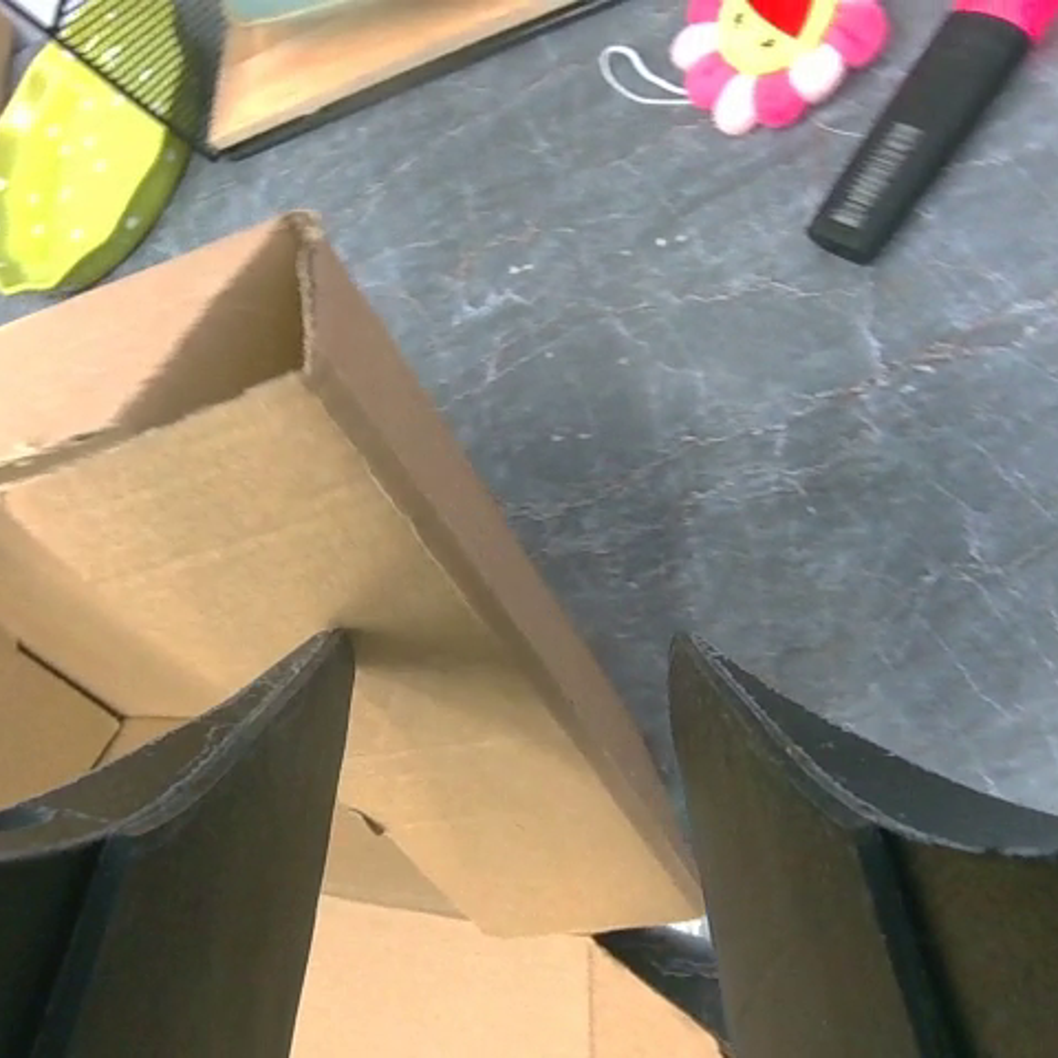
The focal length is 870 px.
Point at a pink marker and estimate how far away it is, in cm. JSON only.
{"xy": [981, 42], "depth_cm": 24.0}
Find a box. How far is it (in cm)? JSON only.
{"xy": [195, 468], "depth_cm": 12.0}
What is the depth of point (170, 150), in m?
0.453
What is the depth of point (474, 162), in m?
0.355
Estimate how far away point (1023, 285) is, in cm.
23.5
